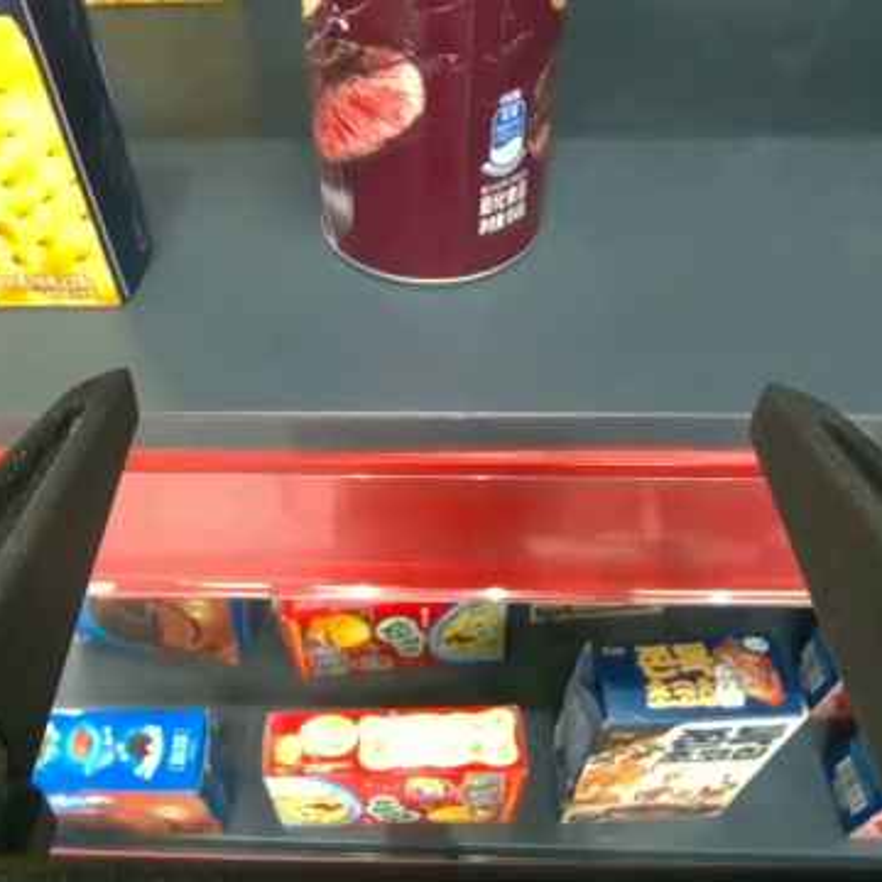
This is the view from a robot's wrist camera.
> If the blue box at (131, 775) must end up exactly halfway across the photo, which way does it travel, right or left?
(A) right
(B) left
A
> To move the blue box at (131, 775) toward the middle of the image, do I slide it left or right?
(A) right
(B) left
A
